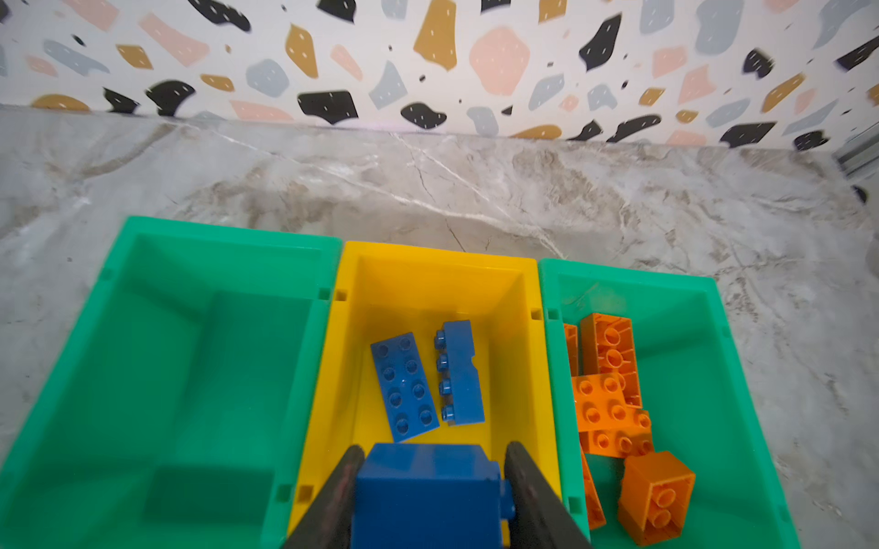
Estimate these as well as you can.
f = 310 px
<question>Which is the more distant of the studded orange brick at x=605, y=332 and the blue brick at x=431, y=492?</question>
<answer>Between the studded orange brick at x=605, y=332 and the blue brick at x=431, y=492, the more distant from the lens is the studded orange brick.</answer>
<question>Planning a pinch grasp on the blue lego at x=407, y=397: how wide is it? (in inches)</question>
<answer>Width-wise, the blue lego at x=407, y=397 comes in at 1.2 inches.</answer>
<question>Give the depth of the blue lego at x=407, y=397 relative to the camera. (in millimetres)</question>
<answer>The camera is separated from the blue lego at x=407, y=397 by 207 millimetres.</answer>
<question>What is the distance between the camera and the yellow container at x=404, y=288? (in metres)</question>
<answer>From the viewpoint of this photo, the yellow container at x=404, y=288 is 0.212 metres away.</answer>
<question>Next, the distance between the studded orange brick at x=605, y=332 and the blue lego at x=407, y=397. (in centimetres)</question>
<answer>The direct distance between the studded orange brick at x=605, y=332 and the blue lego at x=407, y=397 works out to 16.0 centimetres.</answer>
